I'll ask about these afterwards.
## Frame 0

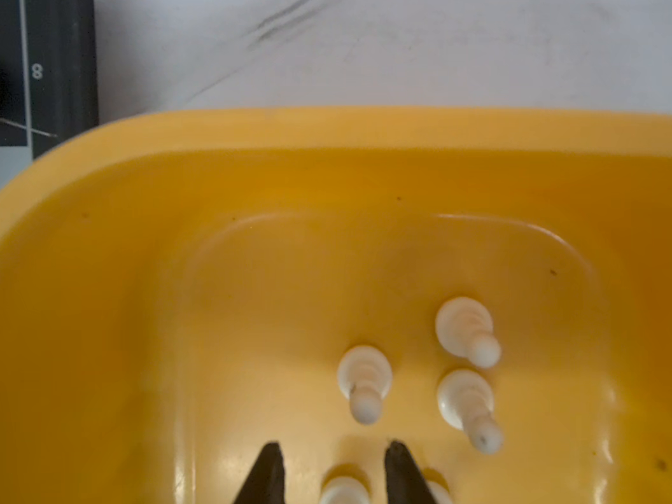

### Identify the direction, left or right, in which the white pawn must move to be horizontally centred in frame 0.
left

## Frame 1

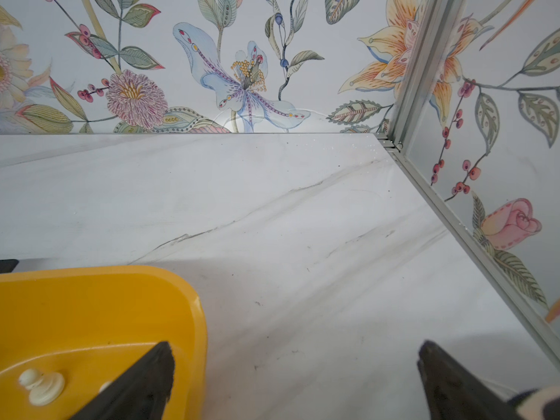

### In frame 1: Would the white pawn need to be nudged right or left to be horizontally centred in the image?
right

